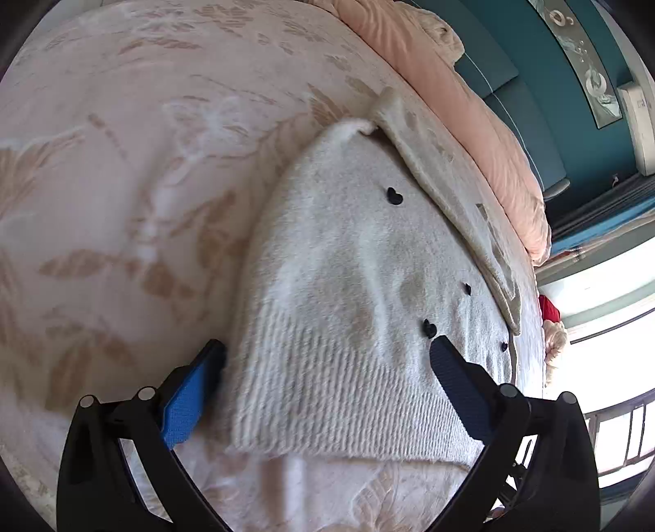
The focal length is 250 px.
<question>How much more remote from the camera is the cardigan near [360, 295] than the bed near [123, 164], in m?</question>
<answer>0.066 metres.</answer>
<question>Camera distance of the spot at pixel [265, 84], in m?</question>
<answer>0.183 metres.</answer>
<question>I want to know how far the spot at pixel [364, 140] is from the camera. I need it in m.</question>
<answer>0.236 metres.</answer>
